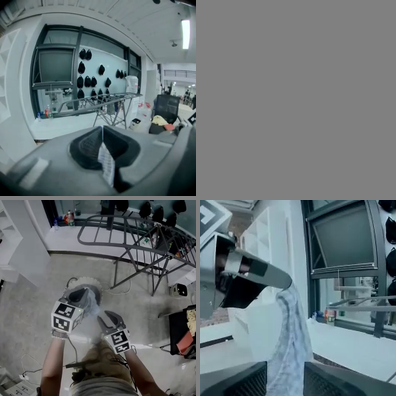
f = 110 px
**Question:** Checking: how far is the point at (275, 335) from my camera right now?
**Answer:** 1.30 m

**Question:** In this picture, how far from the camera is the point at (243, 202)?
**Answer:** 1.58 m

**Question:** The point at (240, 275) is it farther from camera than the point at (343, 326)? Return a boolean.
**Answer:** false

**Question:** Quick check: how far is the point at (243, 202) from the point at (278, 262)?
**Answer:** 1.51 m

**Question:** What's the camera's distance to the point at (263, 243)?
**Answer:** 1.34 m

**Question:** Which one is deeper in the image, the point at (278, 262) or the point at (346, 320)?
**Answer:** the point at (346, 320)

